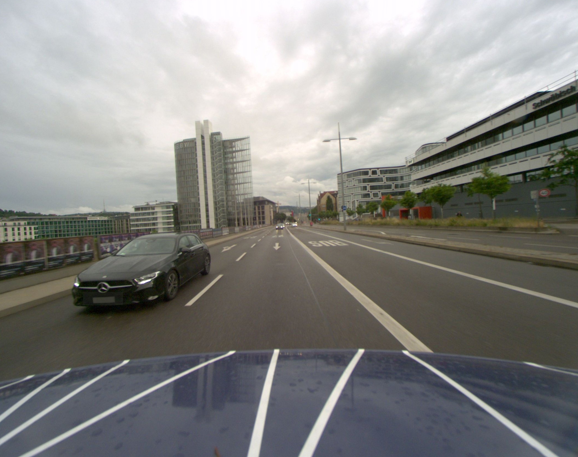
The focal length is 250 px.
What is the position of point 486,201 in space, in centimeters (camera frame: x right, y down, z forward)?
(3905, -543, 5178)

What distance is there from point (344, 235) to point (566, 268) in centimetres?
1494

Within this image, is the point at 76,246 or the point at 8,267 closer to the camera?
the point at 8,267

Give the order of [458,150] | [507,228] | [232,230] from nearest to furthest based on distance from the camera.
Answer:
[507,228] → [232,230] → [458,150]

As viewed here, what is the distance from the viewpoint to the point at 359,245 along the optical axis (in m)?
14.1

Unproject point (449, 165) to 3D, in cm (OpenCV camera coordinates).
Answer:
(3602, -1420, 5826)

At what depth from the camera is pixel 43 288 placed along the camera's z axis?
6635 mm

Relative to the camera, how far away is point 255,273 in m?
8.50

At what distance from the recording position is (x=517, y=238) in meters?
15.9

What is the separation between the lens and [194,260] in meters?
6.71

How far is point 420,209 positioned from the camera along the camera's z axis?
224ft

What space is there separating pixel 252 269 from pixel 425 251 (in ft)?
25.4

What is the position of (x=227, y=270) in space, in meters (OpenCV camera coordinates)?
(-2.29, 1.54, 9.09)

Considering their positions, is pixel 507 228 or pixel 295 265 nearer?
pixel 295 265

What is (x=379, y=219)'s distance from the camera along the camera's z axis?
5217 centimetres

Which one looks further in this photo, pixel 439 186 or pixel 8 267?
pixel 439 186

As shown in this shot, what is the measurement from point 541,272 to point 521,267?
0.63m

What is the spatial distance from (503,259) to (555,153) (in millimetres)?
37518

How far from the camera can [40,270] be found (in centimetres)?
666

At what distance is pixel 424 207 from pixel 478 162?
15494mm

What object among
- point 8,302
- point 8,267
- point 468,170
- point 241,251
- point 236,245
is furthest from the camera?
point 468,170

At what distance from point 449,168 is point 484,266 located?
2620 inches

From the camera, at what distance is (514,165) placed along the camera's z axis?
144 feet
